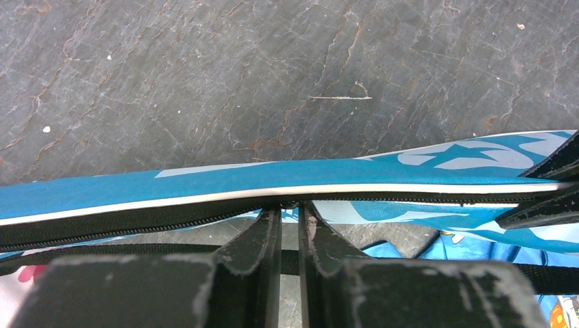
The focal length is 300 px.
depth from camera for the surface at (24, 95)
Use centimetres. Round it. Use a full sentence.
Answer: The range from the camera to the surface at (24, 95) is 31 cm.
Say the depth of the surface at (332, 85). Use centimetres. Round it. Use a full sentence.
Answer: The surface at (332, 85) appears at a camera distance of 32 cm.
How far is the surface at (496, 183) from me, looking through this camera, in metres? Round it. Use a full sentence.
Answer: The surface at (496, 183) has a depth from the camera of 0.11 m.
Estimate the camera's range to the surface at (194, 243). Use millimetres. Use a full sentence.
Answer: The distance from the camera to the surface at (194, 243) is 303 mm.
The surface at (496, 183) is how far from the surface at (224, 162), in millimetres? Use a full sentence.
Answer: The straight-line distance between the surface at (224, 162) and the surface at (496, 183) is 246 mm.
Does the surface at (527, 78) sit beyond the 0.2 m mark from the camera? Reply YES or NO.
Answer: YES
